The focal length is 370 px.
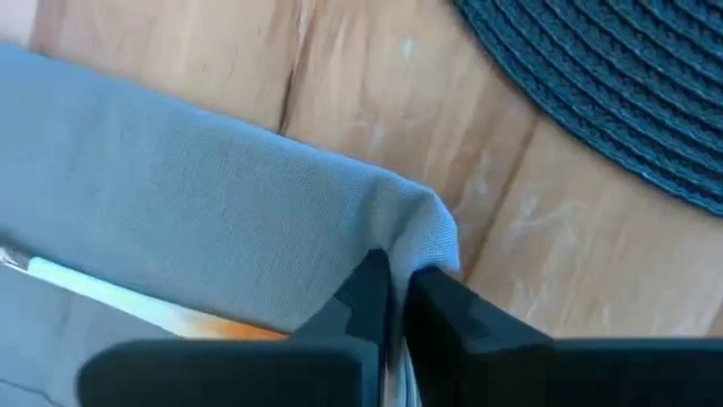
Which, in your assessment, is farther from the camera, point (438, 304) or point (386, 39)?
point (386, 39)

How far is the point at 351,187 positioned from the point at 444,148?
0.029m

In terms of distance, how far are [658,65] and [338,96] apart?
0.281 ft

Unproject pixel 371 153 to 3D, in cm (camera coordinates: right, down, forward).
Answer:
(0.2, -1.6, 11.0)

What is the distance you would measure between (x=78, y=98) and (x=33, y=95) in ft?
0.047

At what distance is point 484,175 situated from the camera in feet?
0.353

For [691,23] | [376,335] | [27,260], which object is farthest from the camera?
[27,260]

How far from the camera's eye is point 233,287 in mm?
117

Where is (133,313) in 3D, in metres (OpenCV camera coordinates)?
(-0.077, 0.036, 0.122)

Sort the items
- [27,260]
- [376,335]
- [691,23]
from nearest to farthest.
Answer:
[376,335]
[691,23]
[27,260]

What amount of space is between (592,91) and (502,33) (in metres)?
0.029

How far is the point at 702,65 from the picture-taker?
94mm

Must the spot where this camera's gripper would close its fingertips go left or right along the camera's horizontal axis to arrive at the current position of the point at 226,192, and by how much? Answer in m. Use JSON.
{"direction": "left", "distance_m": 0.052}

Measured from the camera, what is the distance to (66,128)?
0.113 metres

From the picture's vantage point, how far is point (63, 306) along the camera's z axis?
0.124 meters

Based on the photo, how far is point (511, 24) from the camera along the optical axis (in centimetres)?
9.8

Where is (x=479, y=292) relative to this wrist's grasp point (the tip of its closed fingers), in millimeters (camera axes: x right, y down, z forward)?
(25, 7, 2)

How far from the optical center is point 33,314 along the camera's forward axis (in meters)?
0.126

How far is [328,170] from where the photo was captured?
10.7cm

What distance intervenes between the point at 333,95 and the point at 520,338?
0.264 feet

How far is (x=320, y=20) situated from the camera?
10.5 cm

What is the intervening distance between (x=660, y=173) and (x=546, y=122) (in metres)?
0.034

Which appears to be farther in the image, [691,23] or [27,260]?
[27,260]

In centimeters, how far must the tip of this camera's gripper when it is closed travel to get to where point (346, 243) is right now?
1.7

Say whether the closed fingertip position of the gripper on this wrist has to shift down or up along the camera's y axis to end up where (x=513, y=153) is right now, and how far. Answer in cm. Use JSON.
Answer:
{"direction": "up", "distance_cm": 3.4}

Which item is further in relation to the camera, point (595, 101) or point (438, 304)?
point (595, 101)

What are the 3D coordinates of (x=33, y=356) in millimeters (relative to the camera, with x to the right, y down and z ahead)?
(-118, 54, 129)
